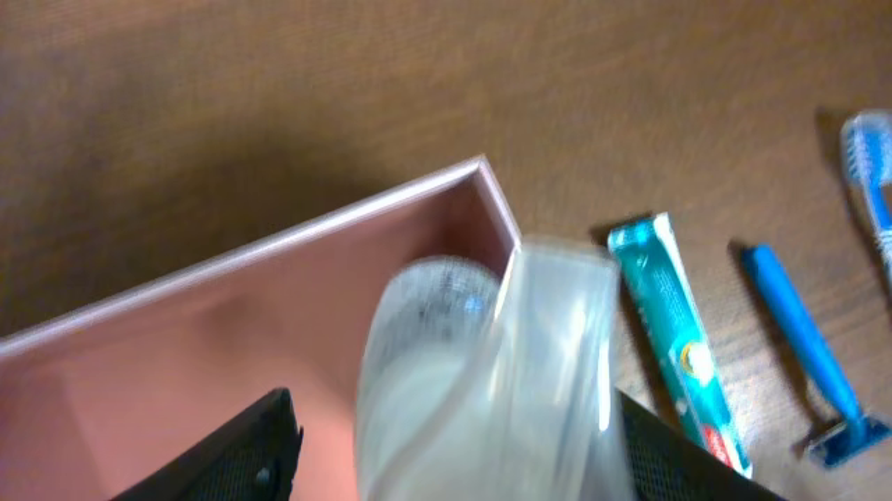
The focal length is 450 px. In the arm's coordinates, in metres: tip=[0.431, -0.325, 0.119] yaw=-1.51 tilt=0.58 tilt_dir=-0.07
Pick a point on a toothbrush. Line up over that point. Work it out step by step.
Toothbrush: pixel (866, 138)
Where the gripper would land: (423, 352)
Gap right in the picture: about 0.241 m
Gap up in the picture: about 0.117 m
Picture right, in the arm's axes = (cos(yaw), sin(yaw)) = (cos(-1.51), sin(-1.51)) = (0.061, -0.998)
Picture up, in the arm's axes = (-sin(yaw), cos(yaw)) = (0.998, 0.061)
Move = gap right * picture right + gap up * picture up = 0.241 * (0.061, -0.998) + 0.117 * (0.998, 0.061) = (0.131, -0.233) m
New position = tip + move = (0.431, -0.325) + (0.131, -0.233) = (0.562, -0.558) m
Distance to move = sqrt(0.131^2 + (-0.233)^2) = 0.267 m
Lined up to begin with (within 0.02 m)? 0.267 >= 0.02, so no
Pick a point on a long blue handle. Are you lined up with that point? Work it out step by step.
Long blue handle: pixel (763, 266)
Where the gripper would land: (423, 352)
Gap right in the picture: about 0.173 m
Gap up in the picture: about 0.044 m
Picture right, in the arm's axes = (cos(yaw), sin(yaw)) = (cos(-1.51), sin(-1.51)) = (0.061, -0.998)
Picture up, in the arm's axes = (-sin(yaw), cos(yaw)) = (0.998, 0.061)
Move = gap right * picture right + gap up * picture up = 0.173 * (0.061, -0.998) + 0.044 * (0.998, 0.061) = (0.054, -0.170) m
New position = tip + move = (0.431, -0.325) + (0.054, -0.170) = (0.485, -0.495) m
Distance to move = sqrt(0.054^2 + (-0.170)^2) = 0.178 m
Lined up (within 0.02 m)? 0.178 >= 0.02, so no
